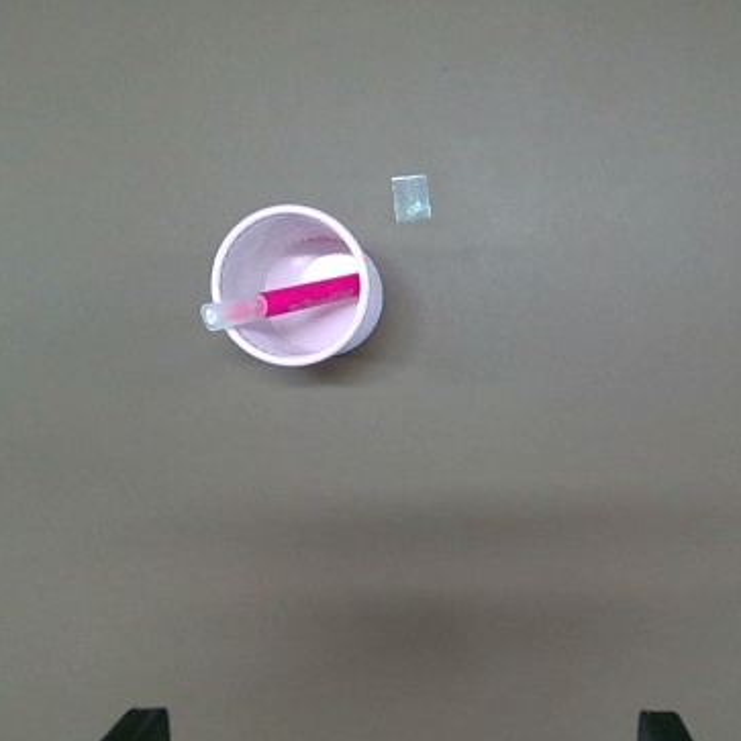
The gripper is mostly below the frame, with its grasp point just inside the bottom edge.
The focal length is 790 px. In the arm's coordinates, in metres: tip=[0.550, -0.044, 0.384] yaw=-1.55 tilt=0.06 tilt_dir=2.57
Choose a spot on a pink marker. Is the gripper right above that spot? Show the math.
Pink marker: pixel (235, 313)
Spot straight below the gripper: (461, 444)
Offset right in the picture ≈ -0.127 m
Offset up in the picture ≈ 0.090 m
Picture right, in the arm's axes = (cos(yaw), sin(yaw)) = (cos(-1.55), sin(-1.55)) = (0.021, -1.000)
Picture up, in the arm's axes = (-sin(yaw), cos(yaw)) = (1.000, 0.021)
Move = offset right · picture right + offset up · picture up = -0.127 · (0.021, -1.000) + 0.090 · (1.000, 0.021) = (0.087, 0.129) m
Goal = tip + move = (0.550, -0.044) + (0.087, 0.129) = (0.637, 0.085) m
Length of the move = √(0.087² + 0.129²) = 0.156 m
Lined up (within 0.02 m)? 0.156 ≥ 0.02, so no
